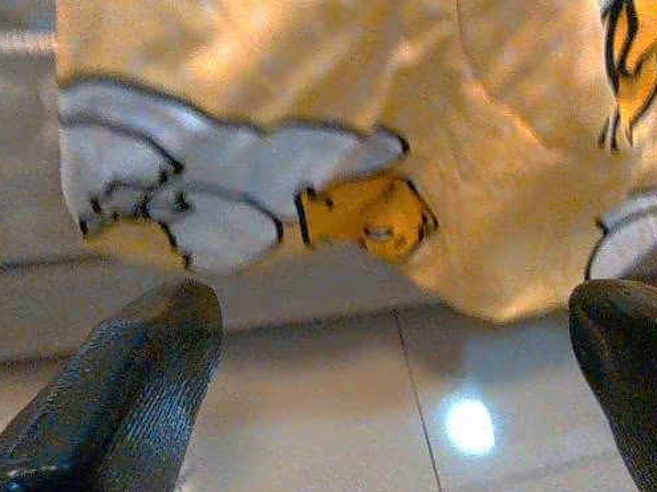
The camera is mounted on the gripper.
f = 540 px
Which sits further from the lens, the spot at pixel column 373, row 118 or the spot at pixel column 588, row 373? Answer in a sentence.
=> The spot at pixel column 373, row 118 is farther.
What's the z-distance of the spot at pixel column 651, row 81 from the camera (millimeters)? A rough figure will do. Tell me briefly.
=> Depth: 360 mm.
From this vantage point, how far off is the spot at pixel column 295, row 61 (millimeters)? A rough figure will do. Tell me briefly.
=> 312 mm or so.
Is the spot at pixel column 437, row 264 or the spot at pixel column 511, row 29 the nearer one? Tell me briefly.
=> Looks like the spot at pixel column 511, row 29.
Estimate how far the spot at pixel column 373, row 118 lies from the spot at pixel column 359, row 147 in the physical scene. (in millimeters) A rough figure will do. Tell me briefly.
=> Approximately 28 mm.
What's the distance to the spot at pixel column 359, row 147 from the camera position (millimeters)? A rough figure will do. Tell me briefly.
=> 389 mm or so.
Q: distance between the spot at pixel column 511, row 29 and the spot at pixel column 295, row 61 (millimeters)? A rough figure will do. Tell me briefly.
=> Looks like 123 mm.
